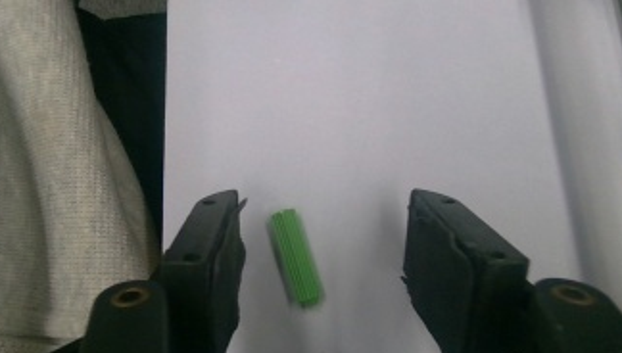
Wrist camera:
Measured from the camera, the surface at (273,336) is 10.9cm away.
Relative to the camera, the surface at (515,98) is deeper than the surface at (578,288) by 5.8cm.
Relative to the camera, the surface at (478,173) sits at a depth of 11.7cm.
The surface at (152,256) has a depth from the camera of 14.9cm.
